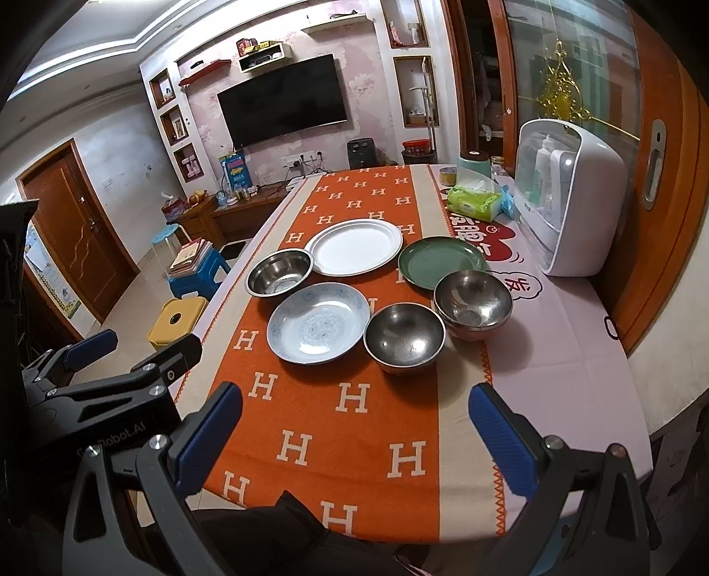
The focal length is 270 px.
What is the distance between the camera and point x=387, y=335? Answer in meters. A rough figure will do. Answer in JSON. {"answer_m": 0.4}
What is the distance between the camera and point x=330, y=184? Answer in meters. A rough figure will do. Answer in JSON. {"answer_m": 1.0}
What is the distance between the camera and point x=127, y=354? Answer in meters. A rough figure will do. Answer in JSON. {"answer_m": 1.7}
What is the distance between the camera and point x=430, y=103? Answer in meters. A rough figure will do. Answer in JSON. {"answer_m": 1.6}
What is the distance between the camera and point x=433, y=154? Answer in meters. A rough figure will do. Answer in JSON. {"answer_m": 1.7}
